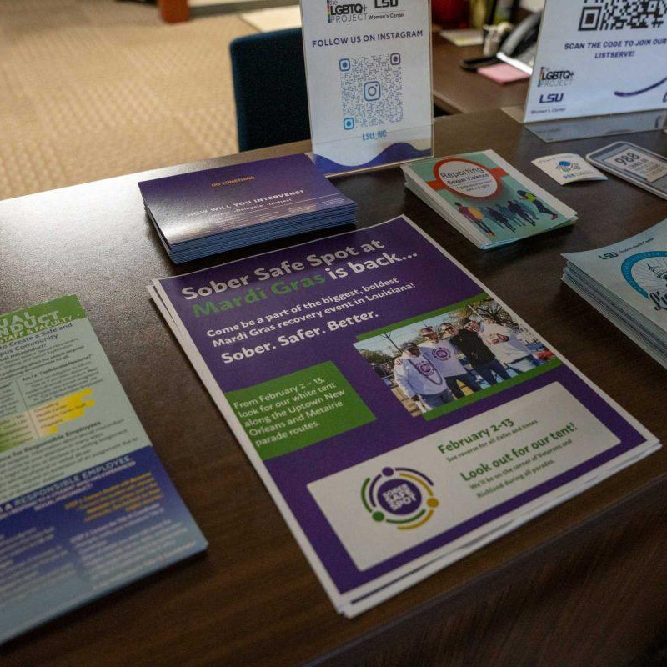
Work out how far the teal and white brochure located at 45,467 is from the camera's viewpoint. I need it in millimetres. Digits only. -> 471
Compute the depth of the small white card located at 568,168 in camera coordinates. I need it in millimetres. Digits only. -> 777
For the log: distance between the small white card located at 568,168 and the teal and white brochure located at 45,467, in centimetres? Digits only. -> 54.7
